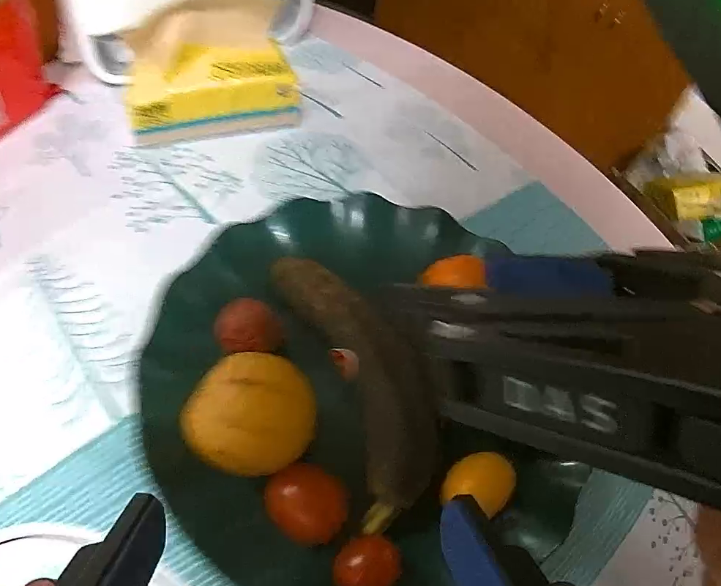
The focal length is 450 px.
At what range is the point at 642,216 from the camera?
39.8 cm

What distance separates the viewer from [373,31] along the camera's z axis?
531mm

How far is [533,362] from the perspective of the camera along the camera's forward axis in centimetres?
7.7

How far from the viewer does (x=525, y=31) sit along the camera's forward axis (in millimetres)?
1435

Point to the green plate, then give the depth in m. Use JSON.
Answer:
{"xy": [184, 336], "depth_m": 0.210}

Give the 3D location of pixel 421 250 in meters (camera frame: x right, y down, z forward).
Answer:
(0.038, -0.027, 0.275)

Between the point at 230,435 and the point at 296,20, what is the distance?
470mm

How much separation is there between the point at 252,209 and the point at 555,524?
260mm

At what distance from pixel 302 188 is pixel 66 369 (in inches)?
7.71

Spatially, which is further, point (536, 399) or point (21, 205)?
point (21, 205)

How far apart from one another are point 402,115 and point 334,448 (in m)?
0.313

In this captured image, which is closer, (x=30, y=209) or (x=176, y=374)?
(x=176, y=374)

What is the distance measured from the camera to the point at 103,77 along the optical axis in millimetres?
362

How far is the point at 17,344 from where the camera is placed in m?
0.209

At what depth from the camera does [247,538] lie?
162mm

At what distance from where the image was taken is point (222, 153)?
1.072 ft

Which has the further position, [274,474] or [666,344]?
[274,474]

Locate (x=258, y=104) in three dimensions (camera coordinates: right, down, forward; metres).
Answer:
(-0.074, -0.151, 0.327)
